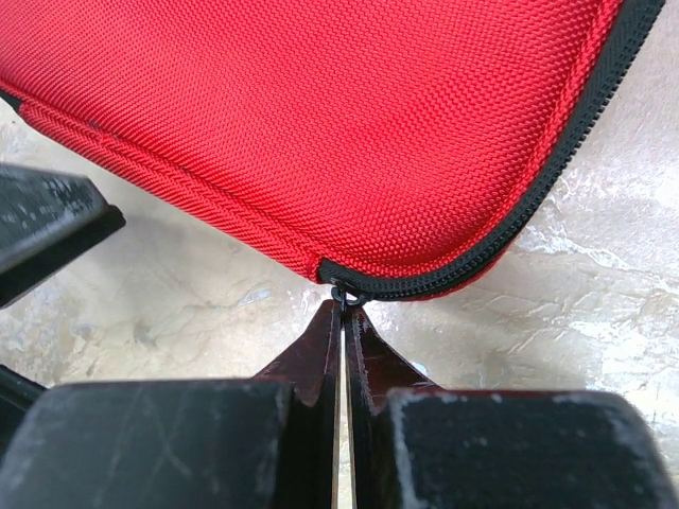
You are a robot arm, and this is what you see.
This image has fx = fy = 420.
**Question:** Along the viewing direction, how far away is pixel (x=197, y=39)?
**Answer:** Close to 12.7 cm.

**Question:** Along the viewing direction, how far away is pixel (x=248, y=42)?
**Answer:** Close to 12.3 cm.

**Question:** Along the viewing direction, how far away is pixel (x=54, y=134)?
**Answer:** Close to 15.7 cm.

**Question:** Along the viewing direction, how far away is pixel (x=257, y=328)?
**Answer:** Close to 24.0 cm.

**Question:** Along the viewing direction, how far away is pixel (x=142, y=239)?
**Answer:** Close to 27.1 cm.

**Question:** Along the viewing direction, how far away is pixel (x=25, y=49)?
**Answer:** Close to 15.4 cm.

